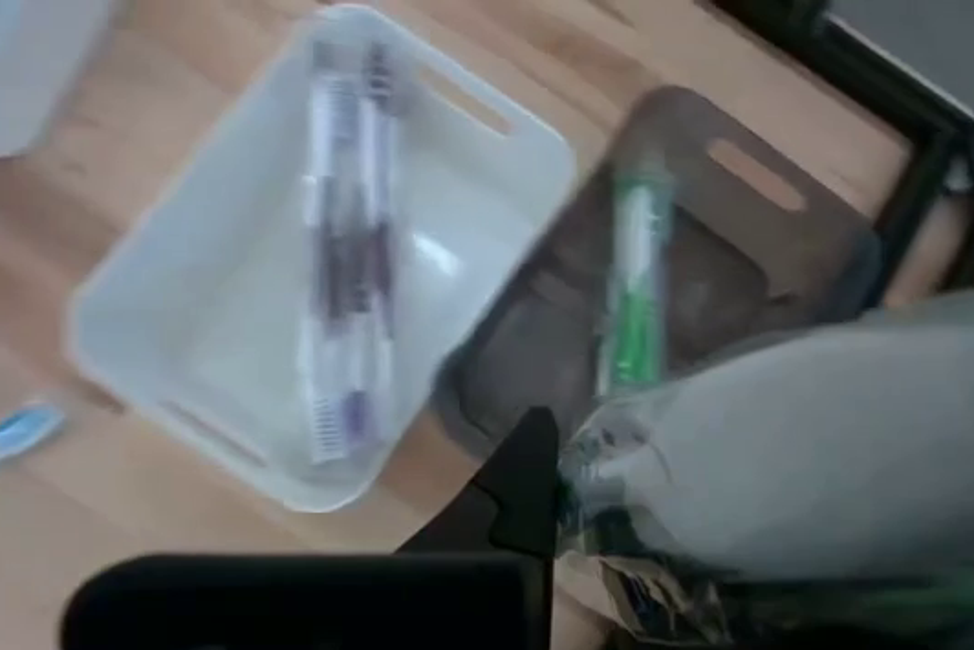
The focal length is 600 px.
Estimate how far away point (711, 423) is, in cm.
6.5
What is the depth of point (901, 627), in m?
0.036
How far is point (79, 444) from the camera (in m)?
0.302
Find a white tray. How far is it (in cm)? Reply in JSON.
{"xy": [185, 308], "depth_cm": 30.6}
